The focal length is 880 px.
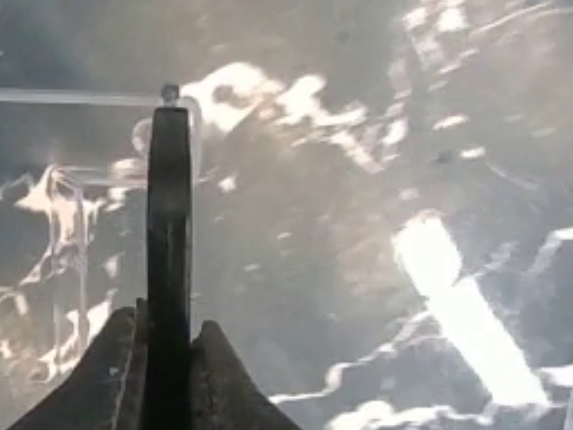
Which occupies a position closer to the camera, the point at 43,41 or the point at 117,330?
the point at 117,330

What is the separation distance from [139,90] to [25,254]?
0.052 metres

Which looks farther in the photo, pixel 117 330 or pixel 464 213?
pixel 464 213

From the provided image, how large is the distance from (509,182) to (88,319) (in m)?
0.126

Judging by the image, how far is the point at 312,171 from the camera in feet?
0.797

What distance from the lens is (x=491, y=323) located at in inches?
10.67

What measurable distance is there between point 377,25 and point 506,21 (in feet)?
0.124

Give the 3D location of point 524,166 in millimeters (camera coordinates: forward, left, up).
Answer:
(262, -68, 14)

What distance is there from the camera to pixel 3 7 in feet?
0.687

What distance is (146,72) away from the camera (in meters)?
0.223

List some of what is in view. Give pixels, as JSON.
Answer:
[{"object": "clear lid", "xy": [421, 23]}]

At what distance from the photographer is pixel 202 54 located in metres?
0.227

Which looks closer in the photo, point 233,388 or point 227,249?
point 233,388

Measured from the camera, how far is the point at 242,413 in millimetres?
100

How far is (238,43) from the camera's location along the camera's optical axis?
22.9 centimetres

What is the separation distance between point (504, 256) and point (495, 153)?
0.103 ft

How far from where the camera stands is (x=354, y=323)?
10.14 inches

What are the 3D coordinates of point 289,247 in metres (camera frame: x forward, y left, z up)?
(0.246, 0.000, -0.009)
